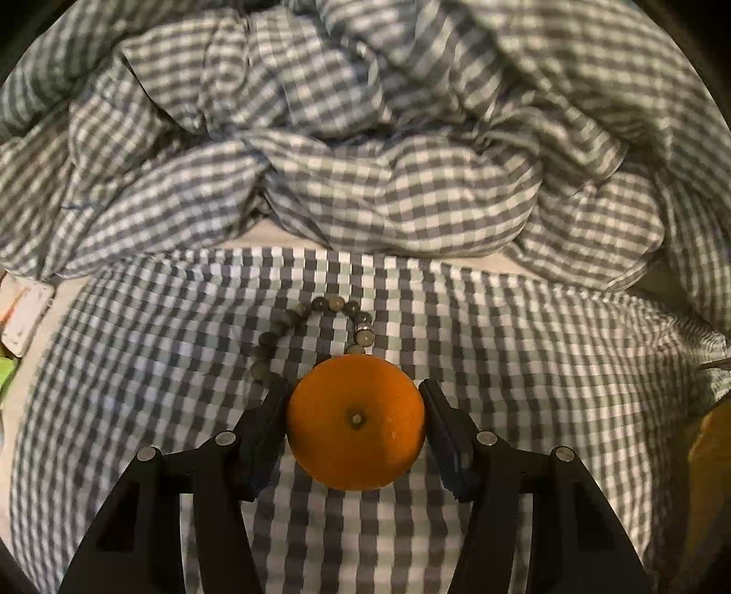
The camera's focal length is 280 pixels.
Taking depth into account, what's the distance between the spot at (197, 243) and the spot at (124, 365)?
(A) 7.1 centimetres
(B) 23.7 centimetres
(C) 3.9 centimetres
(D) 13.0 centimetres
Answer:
D
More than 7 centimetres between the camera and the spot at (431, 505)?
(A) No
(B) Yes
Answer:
B
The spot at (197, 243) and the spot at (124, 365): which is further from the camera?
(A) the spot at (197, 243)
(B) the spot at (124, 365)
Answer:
A
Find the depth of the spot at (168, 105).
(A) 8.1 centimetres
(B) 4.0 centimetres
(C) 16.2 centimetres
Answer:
C
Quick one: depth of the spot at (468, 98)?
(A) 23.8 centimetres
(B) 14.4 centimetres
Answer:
B
